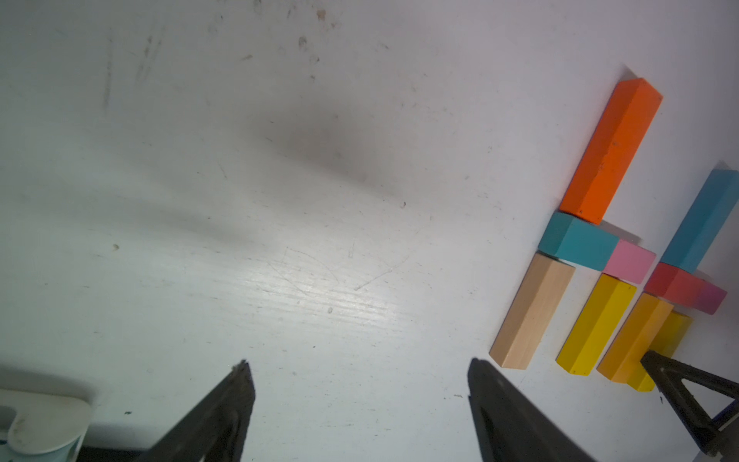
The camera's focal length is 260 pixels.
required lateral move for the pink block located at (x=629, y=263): Right
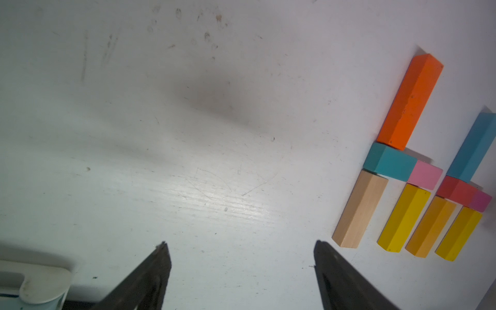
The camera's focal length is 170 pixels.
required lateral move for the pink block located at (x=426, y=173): Right
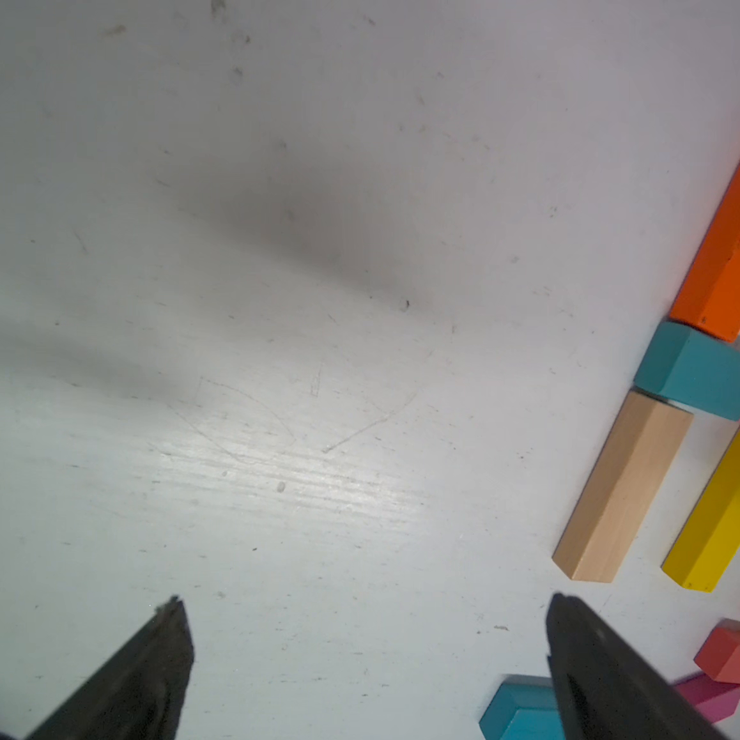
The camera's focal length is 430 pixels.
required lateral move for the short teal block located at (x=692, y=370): Right
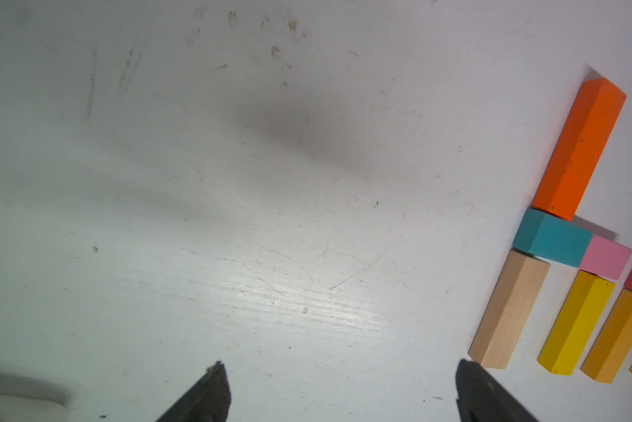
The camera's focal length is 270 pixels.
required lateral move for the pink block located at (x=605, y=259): Right
